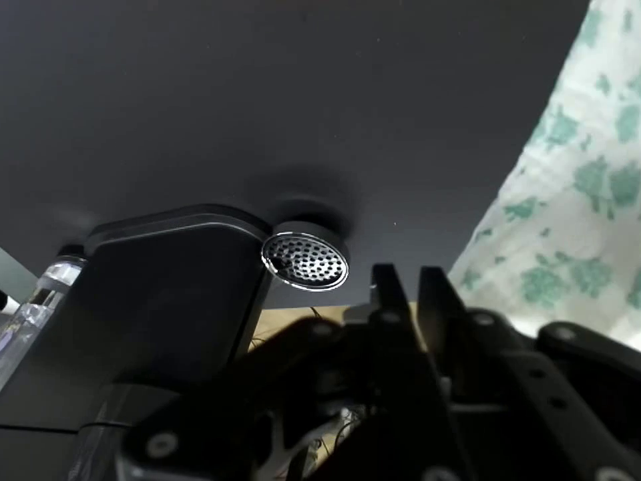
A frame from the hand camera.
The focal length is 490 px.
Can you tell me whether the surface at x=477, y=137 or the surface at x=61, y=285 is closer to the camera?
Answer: The surface at x=477, y=137 is in front.
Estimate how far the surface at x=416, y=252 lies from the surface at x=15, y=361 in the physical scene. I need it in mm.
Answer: My estimate is 473 mm.
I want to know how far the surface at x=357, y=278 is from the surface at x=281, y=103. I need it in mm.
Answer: About 232 mm, straight-line.
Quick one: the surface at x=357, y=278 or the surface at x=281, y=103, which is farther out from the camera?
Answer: It's the surface at x=357, y=278.
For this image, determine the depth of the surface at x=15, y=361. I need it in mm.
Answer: It's roughly 565 mm from the lens.
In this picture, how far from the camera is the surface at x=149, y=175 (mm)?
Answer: Somewhere near 499 mm.
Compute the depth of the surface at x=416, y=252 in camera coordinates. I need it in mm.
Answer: Maybe 499 mm.
